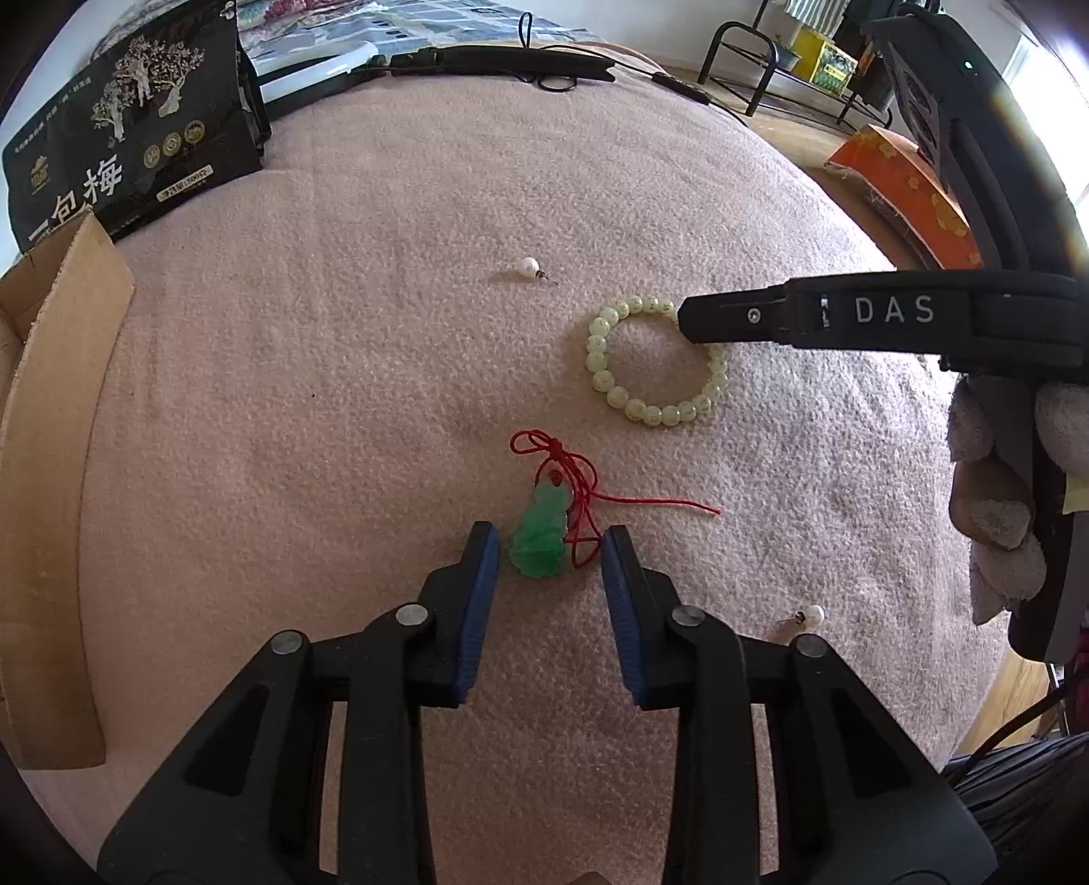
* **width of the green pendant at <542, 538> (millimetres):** 14
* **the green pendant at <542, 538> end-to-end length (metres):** 0.031
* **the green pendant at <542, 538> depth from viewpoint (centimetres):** 12.0
